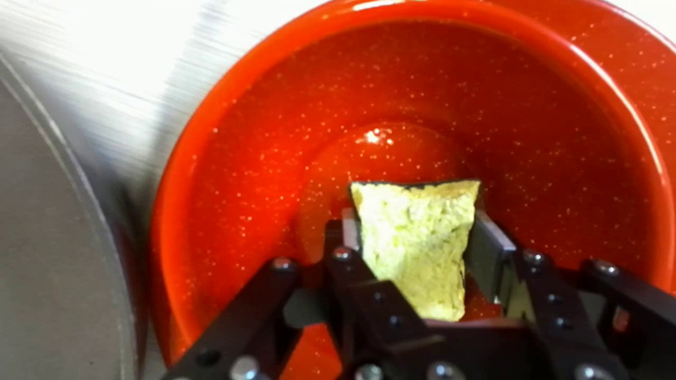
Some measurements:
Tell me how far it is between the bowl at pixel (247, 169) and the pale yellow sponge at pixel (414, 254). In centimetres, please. I'd say 7.5 centimetres.
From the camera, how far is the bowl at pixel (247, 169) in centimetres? Somewhere near 15.6 centimetres.
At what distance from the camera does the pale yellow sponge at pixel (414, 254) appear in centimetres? I'd estimate 15.6 centimetres.
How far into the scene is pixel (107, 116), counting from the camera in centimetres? I'd estimate 19.0 centimetres.
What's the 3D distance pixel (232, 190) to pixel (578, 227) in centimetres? About 13.7 centimetres.
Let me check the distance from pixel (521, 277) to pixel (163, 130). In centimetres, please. About 16.6 centimetres, straight-line.
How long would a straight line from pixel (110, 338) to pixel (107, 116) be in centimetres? 11.8 centimetres or so.
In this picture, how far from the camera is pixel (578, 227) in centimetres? 15.2 centimetres.
